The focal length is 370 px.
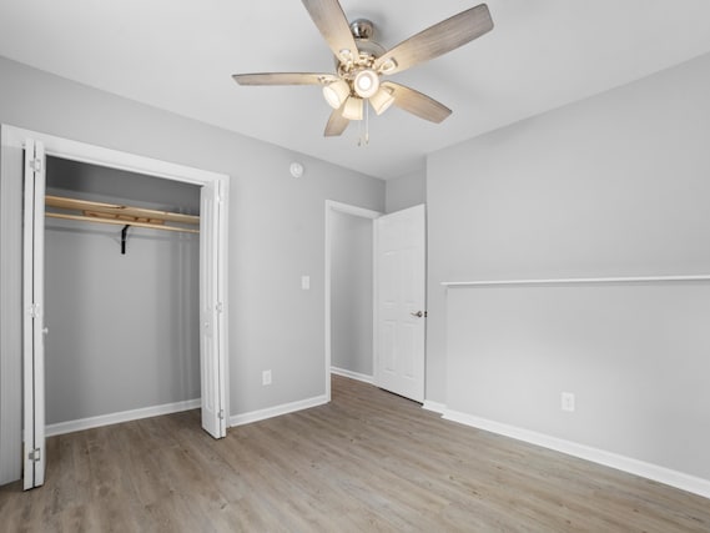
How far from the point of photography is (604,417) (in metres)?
2.55

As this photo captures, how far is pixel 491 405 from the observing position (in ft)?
10.4

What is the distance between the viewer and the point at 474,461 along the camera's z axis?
8.40 ft

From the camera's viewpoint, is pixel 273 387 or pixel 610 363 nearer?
pixel 610 363

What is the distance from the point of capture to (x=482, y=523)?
1874 millimetres

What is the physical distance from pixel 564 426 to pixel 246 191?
319 cm

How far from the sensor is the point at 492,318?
318 centimetres

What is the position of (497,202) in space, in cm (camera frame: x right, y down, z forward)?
(124, -56, 325)

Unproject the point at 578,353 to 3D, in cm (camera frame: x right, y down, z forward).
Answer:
(162, 63, 270)

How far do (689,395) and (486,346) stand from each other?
4.30 feet

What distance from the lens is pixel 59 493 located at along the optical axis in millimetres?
2087

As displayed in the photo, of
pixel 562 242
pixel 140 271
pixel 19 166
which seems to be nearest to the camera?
pixel 19 166

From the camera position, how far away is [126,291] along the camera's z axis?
11.1ft

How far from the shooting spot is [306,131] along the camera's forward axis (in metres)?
3.27

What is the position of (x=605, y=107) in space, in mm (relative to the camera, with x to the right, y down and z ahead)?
(1777, -1123, 2641)

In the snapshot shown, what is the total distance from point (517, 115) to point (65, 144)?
3.31 m

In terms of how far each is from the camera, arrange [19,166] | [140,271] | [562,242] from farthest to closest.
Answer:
[140,271] → [562,242] → [19,166]

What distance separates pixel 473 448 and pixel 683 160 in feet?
7.78

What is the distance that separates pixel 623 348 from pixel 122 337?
4.01m

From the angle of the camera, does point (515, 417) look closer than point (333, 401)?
Yes

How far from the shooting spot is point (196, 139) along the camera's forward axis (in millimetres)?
3052

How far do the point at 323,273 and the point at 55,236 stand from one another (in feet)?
7.72

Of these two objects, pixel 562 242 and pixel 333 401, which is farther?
pixel 333 401
